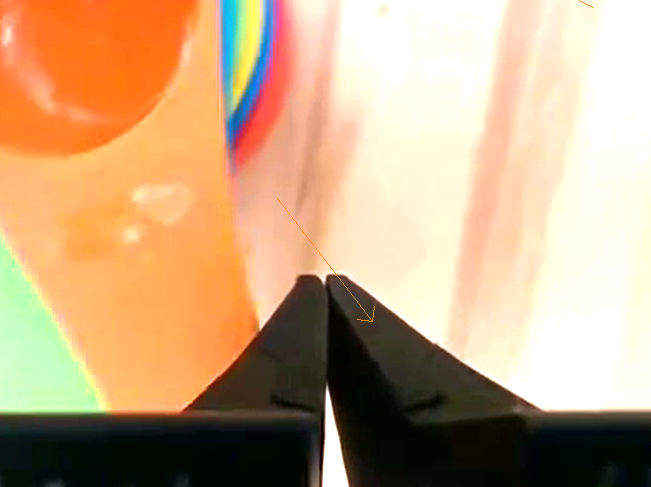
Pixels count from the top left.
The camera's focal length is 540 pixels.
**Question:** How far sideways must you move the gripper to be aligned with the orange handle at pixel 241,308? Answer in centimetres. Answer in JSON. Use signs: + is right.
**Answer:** {"right_cm": -1.6}

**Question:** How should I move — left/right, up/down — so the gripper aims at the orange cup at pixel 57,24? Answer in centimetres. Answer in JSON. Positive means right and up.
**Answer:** {"right_cm": -5.6, "up_cm": 5.4}

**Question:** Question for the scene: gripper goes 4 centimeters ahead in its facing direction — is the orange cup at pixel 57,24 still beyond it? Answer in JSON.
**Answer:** {"estimate": false}

